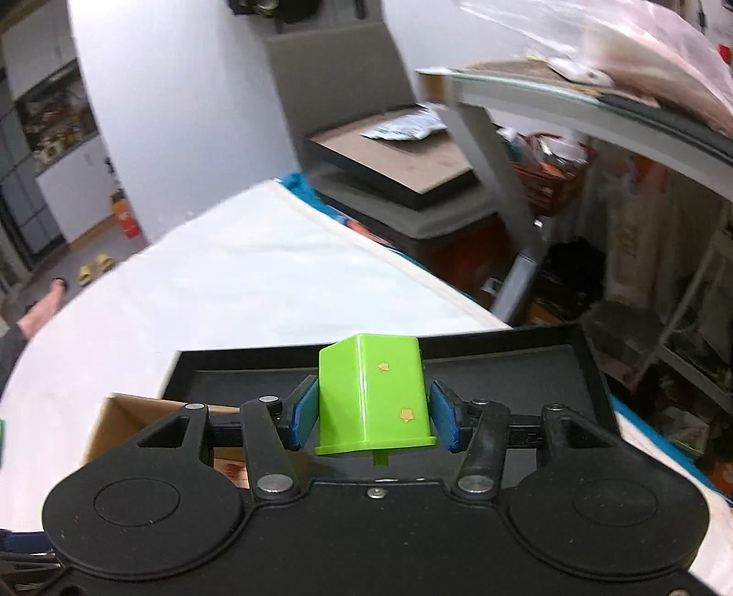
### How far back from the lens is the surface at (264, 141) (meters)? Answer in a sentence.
The surface at (264, 141) lies at roughly 1.468 m from the camera.

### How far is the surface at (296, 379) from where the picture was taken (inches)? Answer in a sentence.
The distance from the camera to the surface at (296, 379) is 12.4 in.

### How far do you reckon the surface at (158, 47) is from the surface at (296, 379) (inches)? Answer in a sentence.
The surface at (296, 379) lies at a distance from the surface at (158, 47) of about 60.6 in.

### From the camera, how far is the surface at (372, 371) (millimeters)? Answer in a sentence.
The range from the camera to the surface at (372, 371) is 118 mm.

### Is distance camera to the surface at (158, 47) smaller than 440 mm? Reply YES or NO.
NO.

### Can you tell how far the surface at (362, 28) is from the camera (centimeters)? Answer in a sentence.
In this image, the depth of the surface at (362, 28) is roughly 71.2 cm.

